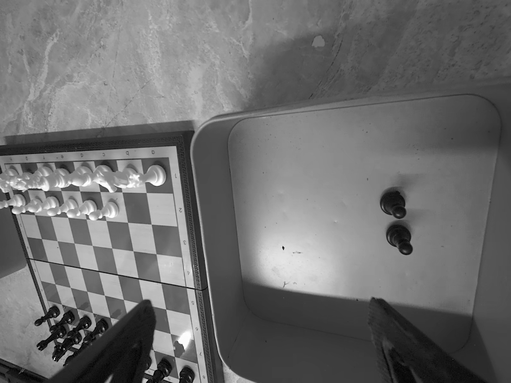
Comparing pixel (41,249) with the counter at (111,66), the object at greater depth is pixel (41,249).
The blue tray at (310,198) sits 17.5cm from the camera.
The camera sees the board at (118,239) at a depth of 24.3cm.
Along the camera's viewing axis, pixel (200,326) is 23.3cm out.
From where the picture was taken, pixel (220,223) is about 17.1cm away.
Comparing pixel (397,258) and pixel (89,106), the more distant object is pixel (89,106).
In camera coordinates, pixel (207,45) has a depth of 17.6cm.
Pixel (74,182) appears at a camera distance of 20.2cm.
